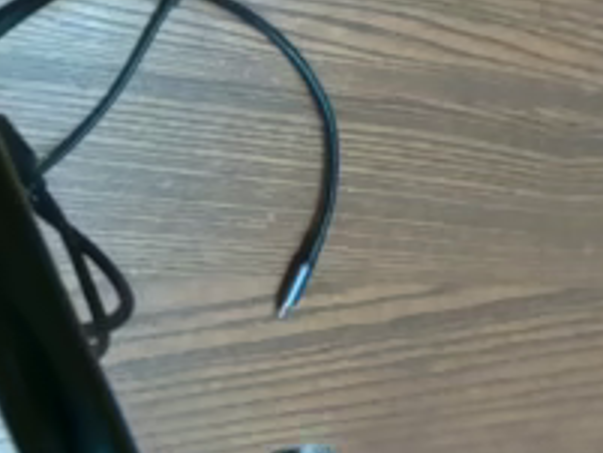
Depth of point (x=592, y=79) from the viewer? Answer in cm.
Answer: The z-distance from the camera to point (x=592, y=79) is 51.7 cm.
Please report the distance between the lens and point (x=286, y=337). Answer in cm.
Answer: The distance from the camera to point (x=286, y=337) is 47.5 cm.
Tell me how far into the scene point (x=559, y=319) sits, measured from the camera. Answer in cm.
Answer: Point (x=559, y=319) appears at a camera distance of 55.0 cm.
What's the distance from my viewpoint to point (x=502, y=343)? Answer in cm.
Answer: The depth of point (x=502, y=343) is 53.6 cm.
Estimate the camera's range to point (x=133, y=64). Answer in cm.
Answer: Looking through the camera, point (x=133, y=64) is about 40.6 cm away.
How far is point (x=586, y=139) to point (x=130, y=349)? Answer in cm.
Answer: The 3D distance between point (x=586, y=139) and point (x=130, y=349) comes to 26.5 cm.
